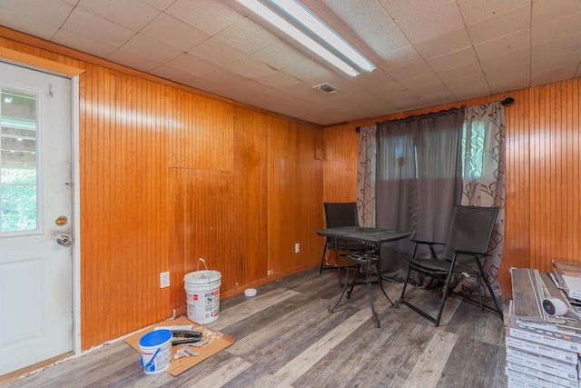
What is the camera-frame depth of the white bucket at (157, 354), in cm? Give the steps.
Edges: (155, 329), (155, 374)
Real size across the view ≈ 31.2 cm
Apparent size = 374 - 329 = 45 px
Focal length ≈ 270 px
Depth = focal length · real size / apparent size = 270 · 31.2 / 45 = 187.2 cm
